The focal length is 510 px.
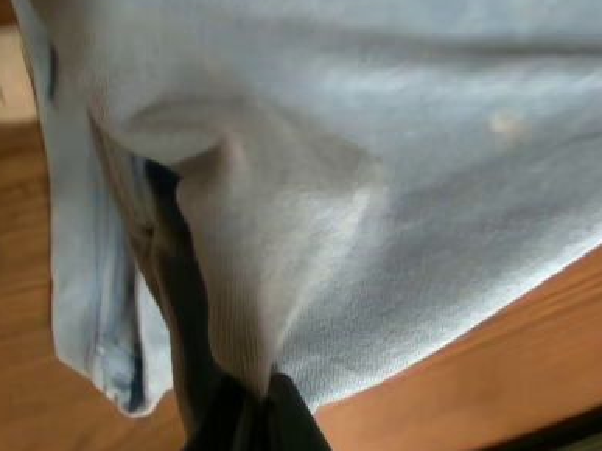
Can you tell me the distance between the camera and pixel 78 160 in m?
0.155

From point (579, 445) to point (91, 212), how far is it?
453 mm

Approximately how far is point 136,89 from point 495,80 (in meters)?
0.132

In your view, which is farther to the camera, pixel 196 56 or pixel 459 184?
pixel 459 184

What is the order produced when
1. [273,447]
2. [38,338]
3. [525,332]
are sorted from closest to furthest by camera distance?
[273,447], [38,338], [525,332]

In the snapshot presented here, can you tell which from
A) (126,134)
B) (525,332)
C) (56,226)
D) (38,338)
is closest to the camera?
(126,134)

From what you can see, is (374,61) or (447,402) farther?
(447,402)

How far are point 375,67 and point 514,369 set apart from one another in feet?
0.867

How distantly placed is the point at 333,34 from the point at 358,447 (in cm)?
29.2

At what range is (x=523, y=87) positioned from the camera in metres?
0.200

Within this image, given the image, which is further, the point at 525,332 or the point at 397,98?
the point at 525,332

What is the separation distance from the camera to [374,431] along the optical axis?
349mm

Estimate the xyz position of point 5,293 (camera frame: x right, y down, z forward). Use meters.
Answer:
(-0.110, 0.025, 0.179)

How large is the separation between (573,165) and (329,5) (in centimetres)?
13.8

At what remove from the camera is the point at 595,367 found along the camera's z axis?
39.6cm

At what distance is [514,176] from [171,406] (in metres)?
0.198

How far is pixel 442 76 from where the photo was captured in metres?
0.185

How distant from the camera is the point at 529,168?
0.222 metres

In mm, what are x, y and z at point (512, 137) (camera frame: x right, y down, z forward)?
(85, -36, 211)

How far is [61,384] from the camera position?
22.0 centimetres

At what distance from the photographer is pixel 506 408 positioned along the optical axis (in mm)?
395

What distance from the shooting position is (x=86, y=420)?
0.794 feet

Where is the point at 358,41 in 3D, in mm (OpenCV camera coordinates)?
(19, -61, 167)
